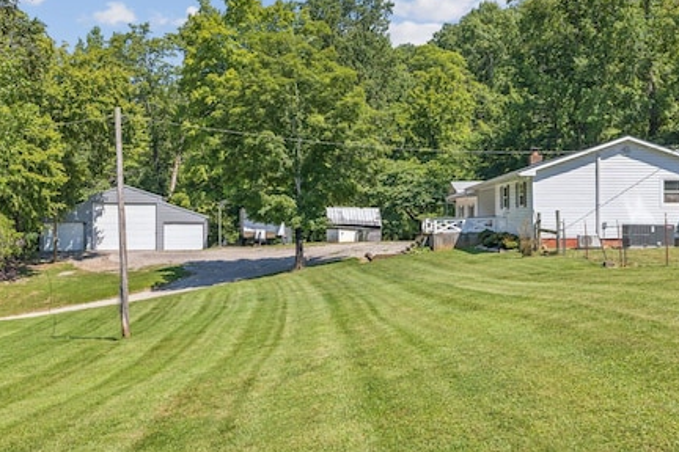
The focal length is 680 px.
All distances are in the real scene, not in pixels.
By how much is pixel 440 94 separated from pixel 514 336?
167ft

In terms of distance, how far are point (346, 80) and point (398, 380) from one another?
28263 mm

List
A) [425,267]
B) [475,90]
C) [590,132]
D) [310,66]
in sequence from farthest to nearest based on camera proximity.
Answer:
[475,90] > [590,132] > [310,66] > [425,267]

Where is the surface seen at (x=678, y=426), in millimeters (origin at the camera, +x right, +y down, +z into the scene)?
(2862, 1699, 6016)

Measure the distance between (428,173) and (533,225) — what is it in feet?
79.9

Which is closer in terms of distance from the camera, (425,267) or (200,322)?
(200,322)

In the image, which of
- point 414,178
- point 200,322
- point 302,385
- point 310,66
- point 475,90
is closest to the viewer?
point 302,385

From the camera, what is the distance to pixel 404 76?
7683cm

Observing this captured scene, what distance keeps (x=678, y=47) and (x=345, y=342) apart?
3718 centimetres

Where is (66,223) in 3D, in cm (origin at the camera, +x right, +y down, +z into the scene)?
(-2070, -17, 4989)

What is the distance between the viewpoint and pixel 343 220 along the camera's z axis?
211 ft

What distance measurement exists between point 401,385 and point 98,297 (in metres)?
28.7

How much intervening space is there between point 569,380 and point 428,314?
6.48 meters

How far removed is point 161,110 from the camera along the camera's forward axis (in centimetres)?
6202

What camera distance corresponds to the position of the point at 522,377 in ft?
26.3

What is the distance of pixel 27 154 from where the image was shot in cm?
3350

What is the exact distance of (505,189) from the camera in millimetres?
35449

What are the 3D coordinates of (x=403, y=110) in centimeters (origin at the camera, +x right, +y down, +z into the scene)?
(561, -1031, 6077)

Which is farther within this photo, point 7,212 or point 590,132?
point 590,132

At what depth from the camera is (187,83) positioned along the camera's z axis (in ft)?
144

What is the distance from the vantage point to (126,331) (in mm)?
17358

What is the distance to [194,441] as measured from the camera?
7463 mm

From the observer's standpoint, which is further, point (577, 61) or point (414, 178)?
point (414, 178)
